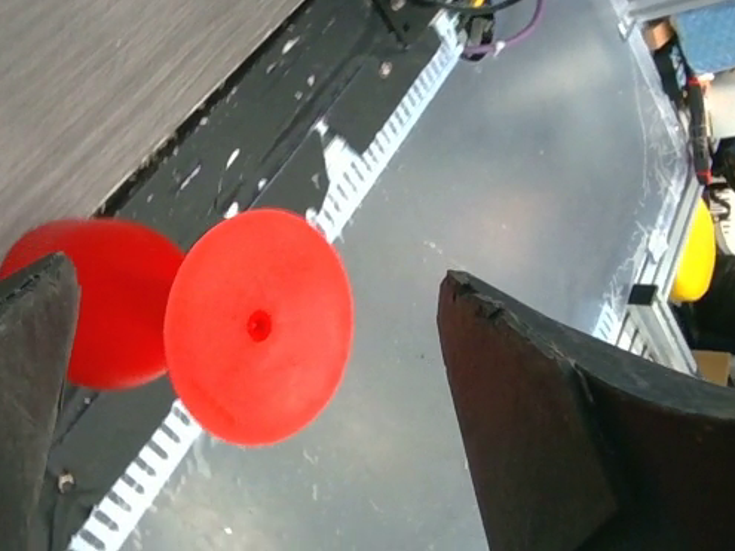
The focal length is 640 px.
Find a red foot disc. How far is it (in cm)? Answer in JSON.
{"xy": [257, 321], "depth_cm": 21.0}
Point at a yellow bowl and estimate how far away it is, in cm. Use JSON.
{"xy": [700, 266], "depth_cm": 204.1}
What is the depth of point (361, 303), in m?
0.463
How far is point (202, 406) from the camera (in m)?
0.191
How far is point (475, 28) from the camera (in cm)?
57.1
